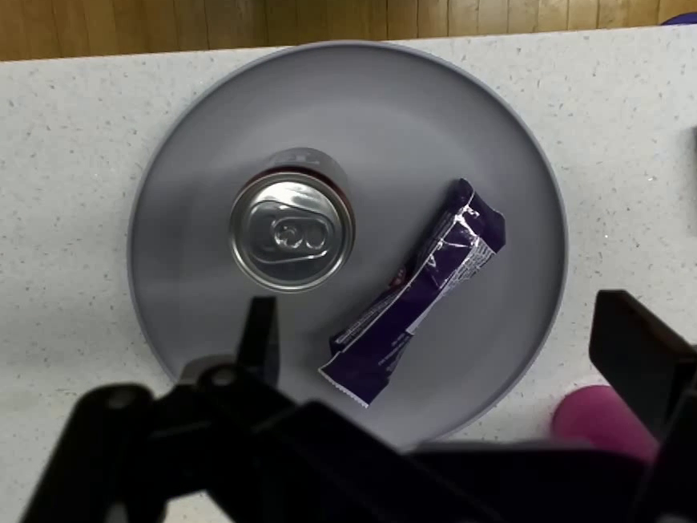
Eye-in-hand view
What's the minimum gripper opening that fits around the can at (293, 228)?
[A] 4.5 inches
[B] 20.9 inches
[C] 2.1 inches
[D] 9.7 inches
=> [C]
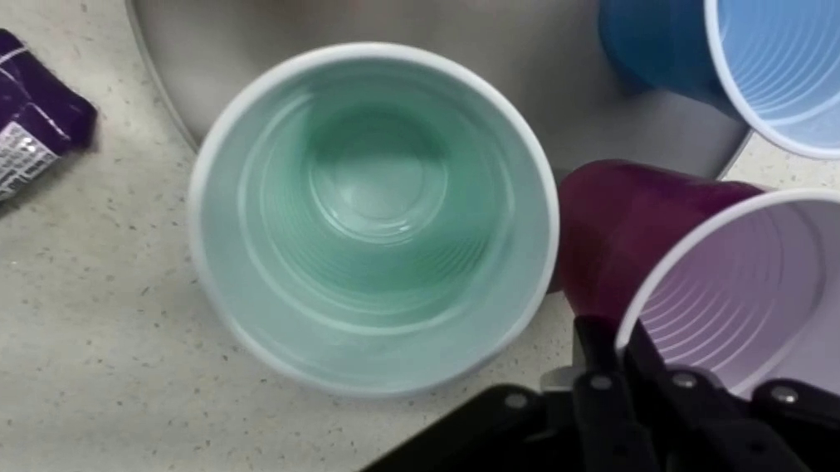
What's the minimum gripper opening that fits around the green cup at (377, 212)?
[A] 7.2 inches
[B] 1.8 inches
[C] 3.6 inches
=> [C]
